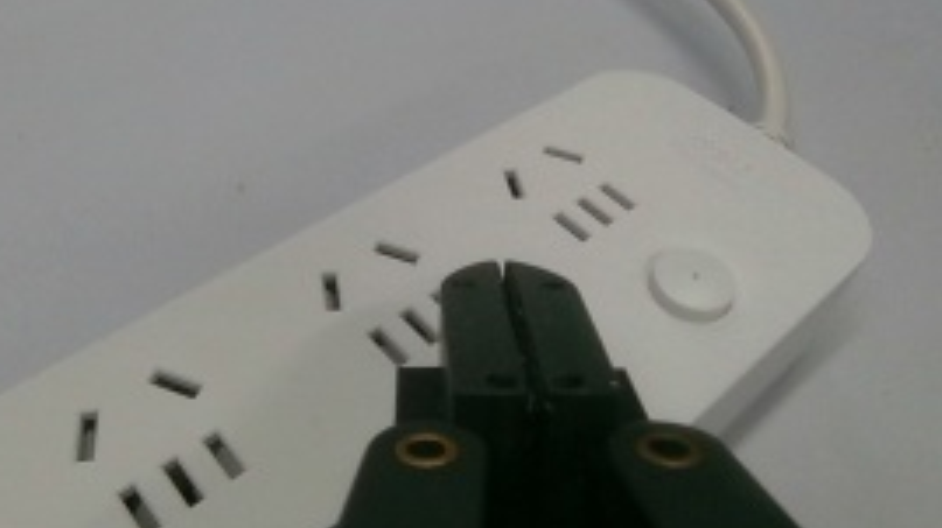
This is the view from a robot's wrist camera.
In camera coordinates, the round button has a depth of 128 millimeters.
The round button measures 15 millimeters across.
